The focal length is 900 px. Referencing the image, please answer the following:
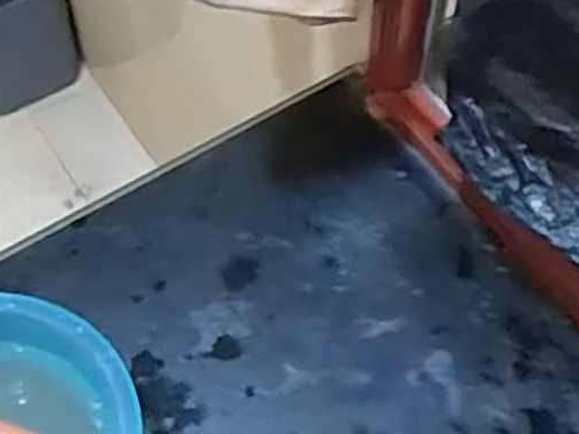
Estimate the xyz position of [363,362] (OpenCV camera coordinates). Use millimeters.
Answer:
(49, 97, 596)

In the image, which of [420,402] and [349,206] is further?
[349,206]

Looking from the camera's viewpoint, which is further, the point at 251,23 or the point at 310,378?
the point at 251,23

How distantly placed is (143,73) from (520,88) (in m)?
1.48

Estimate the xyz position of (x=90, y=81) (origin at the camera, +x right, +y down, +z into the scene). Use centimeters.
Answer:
(-41.0, -27.9, 187.5)

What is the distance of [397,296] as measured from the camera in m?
0.62

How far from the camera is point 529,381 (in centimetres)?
58.4

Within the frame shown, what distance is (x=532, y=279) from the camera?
0.62 meters

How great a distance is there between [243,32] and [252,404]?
133.4cm

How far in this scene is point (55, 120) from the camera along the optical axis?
180.5 centimetres

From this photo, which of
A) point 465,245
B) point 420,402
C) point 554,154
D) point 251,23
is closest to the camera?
point 554,154

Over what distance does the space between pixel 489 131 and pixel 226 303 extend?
8.44 inches

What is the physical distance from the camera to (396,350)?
601 millimetres

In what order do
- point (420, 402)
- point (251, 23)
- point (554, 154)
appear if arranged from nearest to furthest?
point (554, 154)
point (420, 402)
point (251, 23)

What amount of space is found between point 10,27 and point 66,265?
1051mm

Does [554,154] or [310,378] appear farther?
[310,378]

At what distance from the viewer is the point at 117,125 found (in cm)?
189.4

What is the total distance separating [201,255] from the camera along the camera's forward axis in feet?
2.14

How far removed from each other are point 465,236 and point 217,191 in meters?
0.19

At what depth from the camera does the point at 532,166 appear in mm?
537

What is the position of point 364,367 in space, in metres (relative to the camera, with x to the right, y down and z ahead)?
(0.050, 0.100, 0.594)

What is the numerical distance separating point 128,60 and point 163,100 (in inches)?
4.36

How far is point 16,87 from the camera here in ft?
5.50
